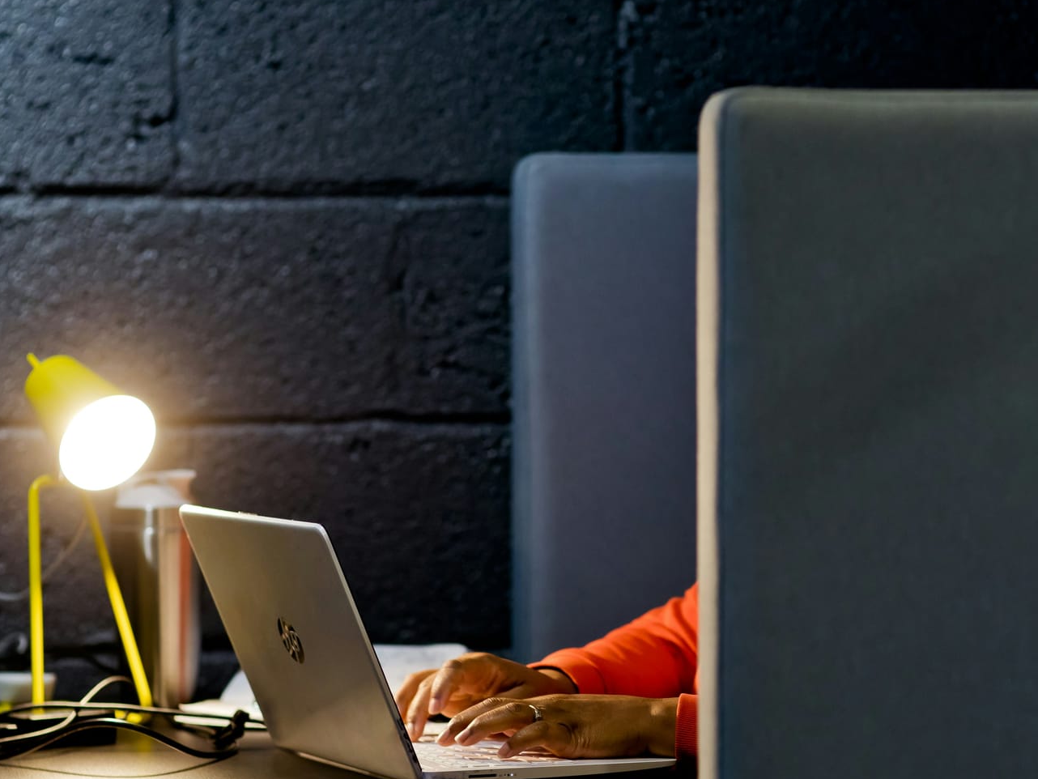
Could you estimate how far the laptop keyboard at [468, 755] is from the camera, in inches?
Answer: 47.2 inches
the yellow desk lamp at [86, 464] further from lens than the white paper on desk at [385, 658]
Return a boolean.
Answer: False
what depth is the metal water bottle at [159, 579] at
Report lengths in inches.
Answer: 57.8 inches
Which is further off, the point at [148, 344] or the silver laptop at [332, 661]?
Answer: The point at [148, 344]
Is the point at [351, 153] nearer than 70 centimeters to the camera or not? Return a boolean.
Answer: False
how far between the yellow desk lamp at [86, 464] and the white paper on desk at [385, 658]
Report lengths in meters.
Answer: 0.385 meters
